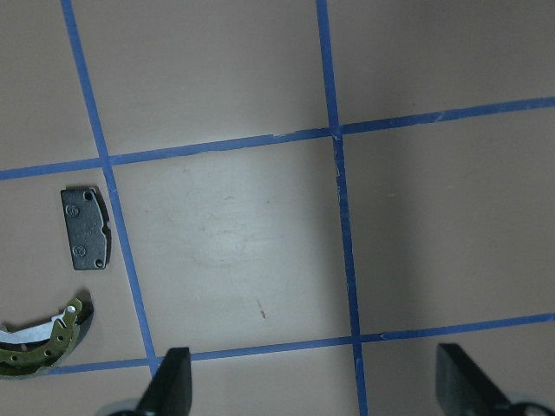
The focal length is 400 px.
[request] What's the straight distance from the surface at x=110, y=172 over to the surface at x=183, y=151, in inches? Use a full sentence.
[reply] The segment joining the surface at x=110, y=172 and the surface at x=183, y=151 has a length of 3.2 inches.
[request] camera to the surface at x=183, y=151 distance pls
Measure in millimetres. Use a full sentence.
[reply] The surface at x=183, y=151 appears at a camera distance of 414 millimetres.
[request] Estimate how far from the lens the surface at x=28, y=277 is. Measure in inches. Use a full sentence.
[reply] The camera is separated from the surface at x=28, y=277 by 17.8 inches.
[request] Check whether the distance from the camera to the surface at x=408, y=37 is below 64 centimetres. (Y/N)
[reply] Y
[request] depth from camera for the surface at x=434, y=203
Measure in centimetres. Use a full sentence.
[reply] Along the camera's viewing axis, the surface at x=434, y=203 is 42.2 centimetres out.
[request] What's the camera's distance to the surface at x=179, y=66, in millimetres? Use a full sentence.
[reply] From the viewpoint of this photo, the surface at x=179, y=66 is 394 millimetres away.
